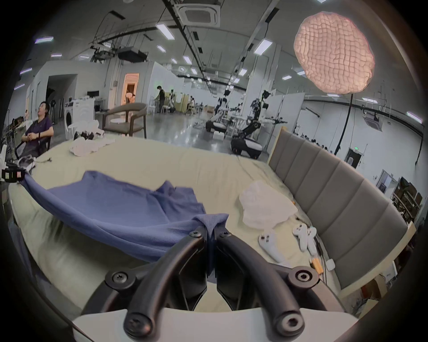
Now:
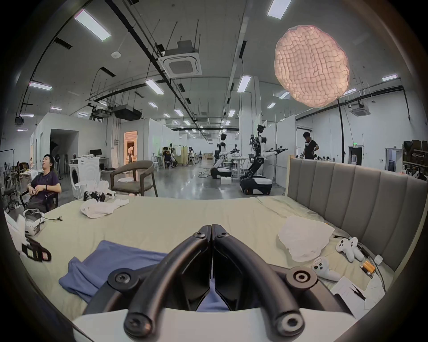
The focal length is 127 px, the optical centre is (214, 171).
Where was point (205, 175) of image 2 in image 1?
[200, 127]
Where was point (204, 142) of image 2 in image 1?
[208, 94]
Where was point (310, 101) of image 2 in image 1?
[321, 83]
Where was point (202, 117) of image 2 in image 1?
[211, 69]
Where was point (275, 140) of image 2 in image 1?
[278, 110]
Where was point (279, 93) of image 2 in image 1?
[298, 69]
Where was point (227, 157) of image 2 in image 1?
[227, 114]
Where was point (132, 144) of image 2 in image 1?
[132, 87]
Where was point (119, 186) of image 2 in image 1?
[110, 126]
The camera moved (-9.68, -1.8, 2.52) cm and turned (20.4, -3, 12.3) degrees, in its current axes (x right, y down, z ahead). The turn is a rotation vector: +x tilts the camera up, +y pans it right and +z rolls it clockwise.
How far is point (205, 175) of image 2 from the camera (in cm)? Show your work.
In image 1: (200, 127)
Lens distortion: small
With the camera's turn undone = (200, 127) rotated by (-20.4, 3, -12.3) degrees = (203, 177)
Parallax in x = 203 - 205 = -2 px, too small to triangulate
Depth by eye ≈ 477.8 cm
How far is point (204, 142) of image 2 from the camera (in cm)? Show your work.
In image 1: (208, 94)
Lens distortion: too large to triangulate
Depth by eye ≈ 751.7 cm
